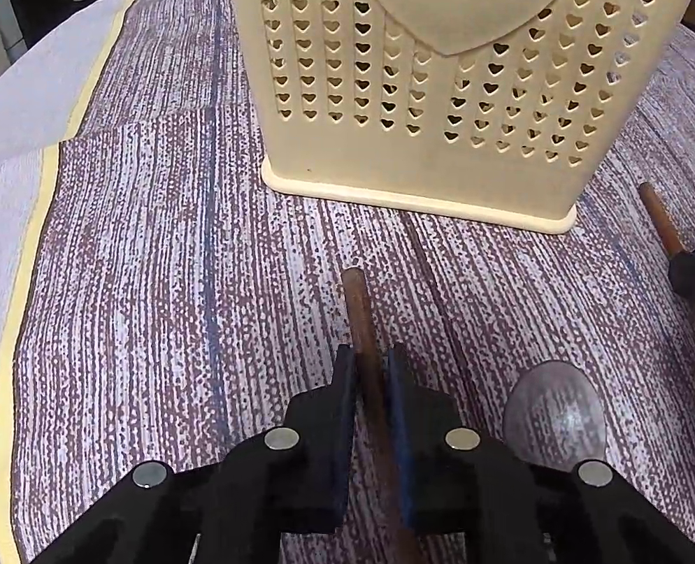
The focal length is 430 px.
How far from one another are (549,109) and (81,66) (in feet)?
1.00

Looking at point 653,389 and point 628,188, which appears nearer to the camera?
point 653,389

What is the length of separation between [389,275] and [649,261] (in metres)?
0.11

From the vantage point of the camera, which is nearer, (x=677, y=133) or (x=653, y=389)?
(x=653, y=389)

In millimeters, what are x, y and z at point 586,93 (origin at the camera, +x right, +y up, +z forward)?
(70, 55, 103)

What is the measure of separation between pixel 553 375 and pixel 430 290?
0.166ft

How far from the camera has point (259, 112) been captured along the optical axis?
0.14 metres

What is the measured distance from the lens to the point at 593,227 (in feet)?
0.52

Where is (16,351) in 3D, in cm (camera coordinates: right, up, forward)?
(-12.9, -3.0, 12.9)

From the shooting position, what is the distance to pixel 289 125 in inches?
5.58

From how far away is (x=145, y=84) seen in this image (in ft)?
0.71

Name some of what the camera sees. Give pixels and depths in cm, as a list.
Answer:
- cream perforated utensil holder (441, 17): 9.4 cm
- metal spoon (556, 411): 10.9 cm
- brown wooden chopstick (361, 317): 13.6 cm

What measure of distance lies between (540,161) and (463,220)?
40mm

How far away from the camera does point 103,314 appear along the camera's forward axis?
13.8 cm

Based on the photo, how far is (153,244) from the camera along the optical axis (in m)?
0.16

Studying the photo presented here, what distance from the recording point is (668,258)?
14.9cm

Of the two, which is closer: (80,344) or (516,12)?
(516,12)

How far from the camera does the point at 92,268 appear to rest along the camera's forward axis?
150mm
